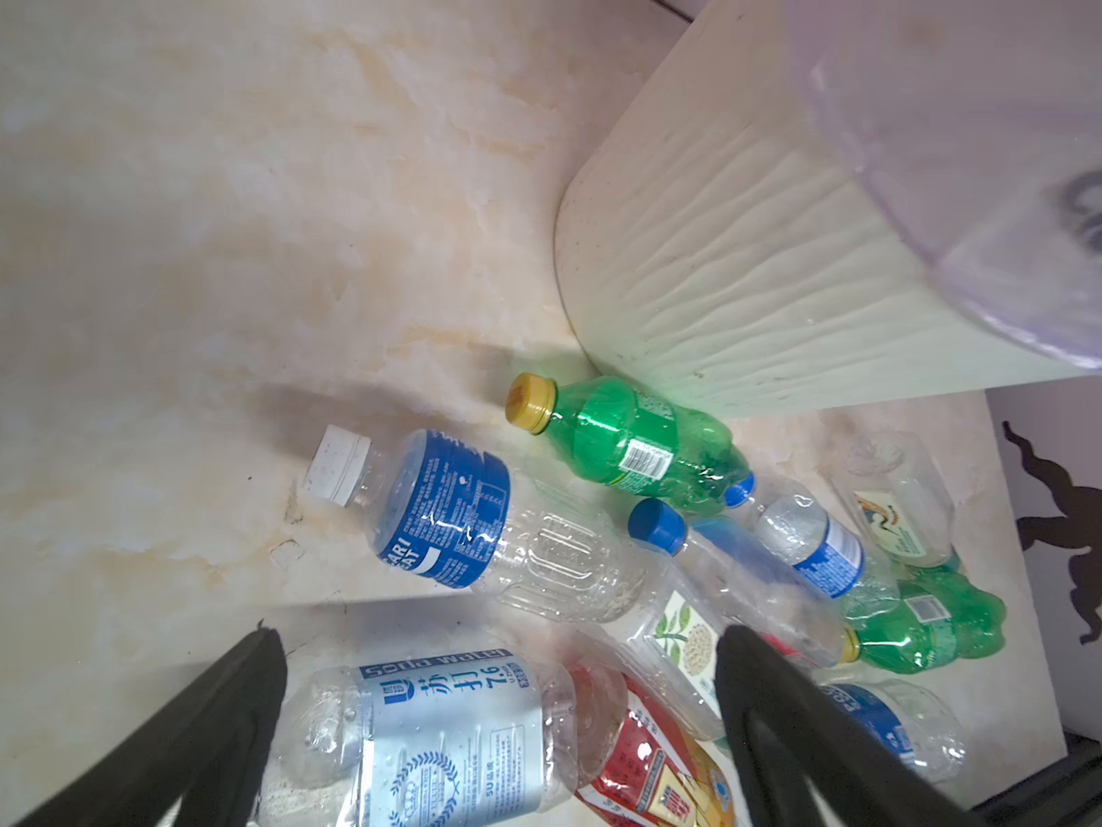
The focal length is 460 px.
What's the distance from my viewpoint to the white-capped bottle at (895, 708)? 12.8 inches
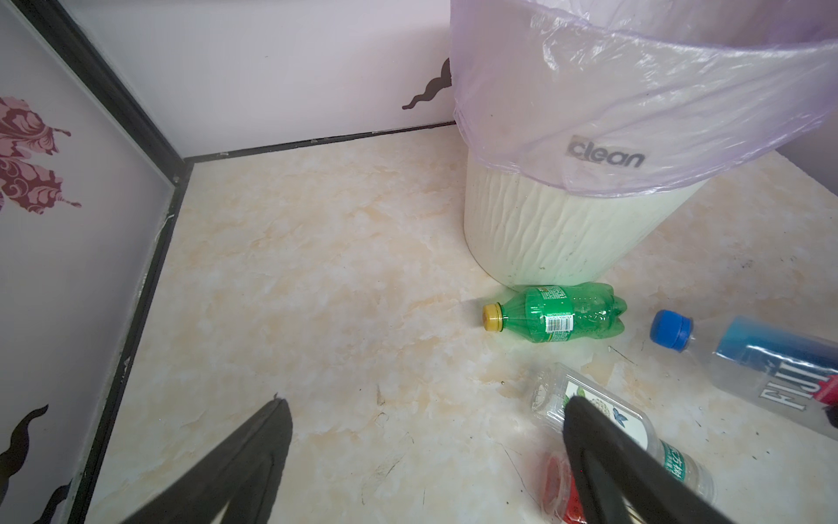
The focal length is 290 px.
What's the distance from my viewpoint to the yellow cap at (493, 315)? 13.4 inches
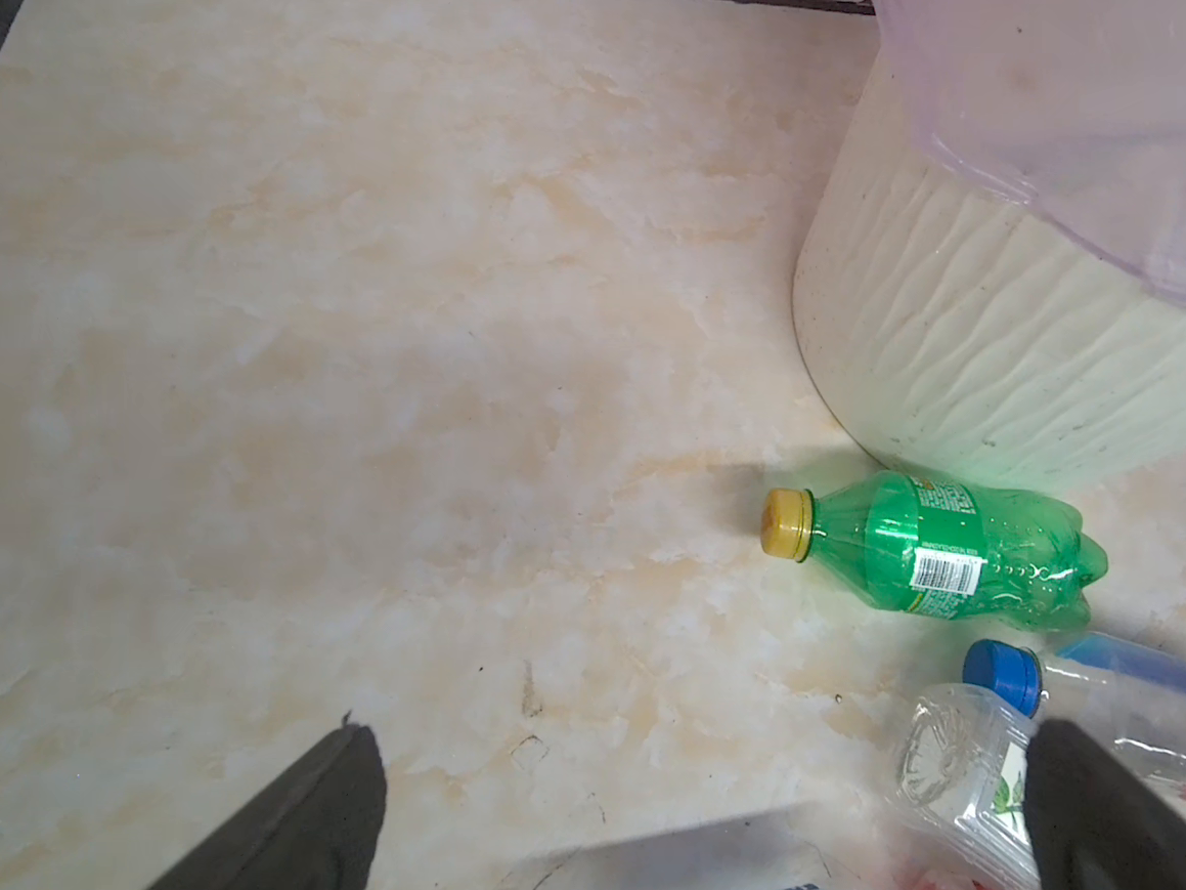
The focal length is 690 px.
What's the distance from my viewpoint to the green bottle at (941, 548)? 12.1 inches
